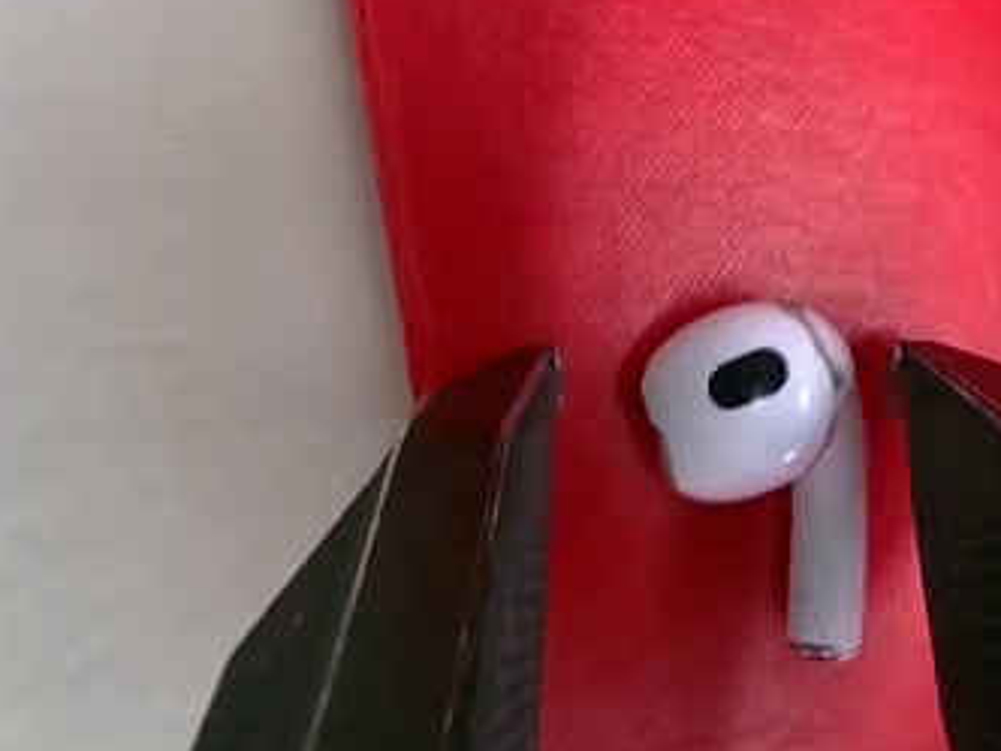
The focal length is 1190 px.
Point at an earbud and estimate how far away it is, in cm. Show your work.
Pixel: (752, 402)
Edges: (692, 497), (865, 470)
Size in the image = sqrt((865 - 692)**2 + (497 - 470)**2) = 175 px
True size ~ 1.5 cm
Depth = focal length * true size / size in the image = 1190 * 1.5 / 175 = 10.2 cm
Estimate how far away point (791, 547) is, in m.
0.100
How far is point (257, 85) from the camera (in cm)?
10.3
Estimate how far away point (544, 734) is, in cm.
9.9
